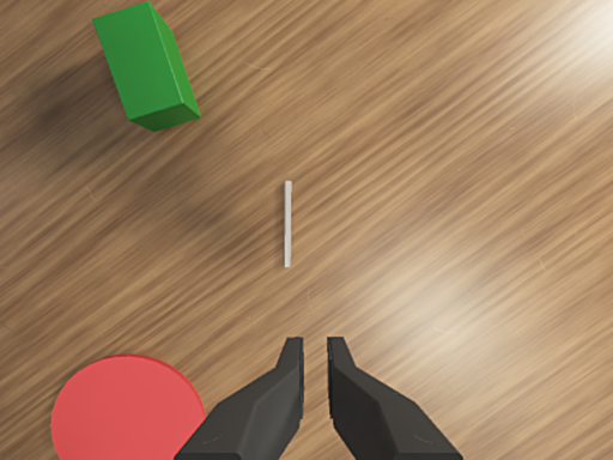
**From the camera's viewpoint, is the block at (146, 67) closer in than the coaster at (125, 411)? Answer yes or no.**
Yes

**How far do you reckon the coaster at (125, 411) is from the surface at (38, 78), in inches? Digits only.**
8.4

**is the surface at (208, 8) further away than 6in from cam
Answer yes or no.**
Yes

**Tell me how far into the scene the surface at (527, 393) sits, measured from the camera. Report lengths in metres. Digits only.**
0.229

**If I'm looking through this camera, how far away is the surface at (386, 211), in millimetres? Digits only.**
214

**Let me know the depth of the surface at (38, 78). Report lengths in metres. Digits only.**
0.200

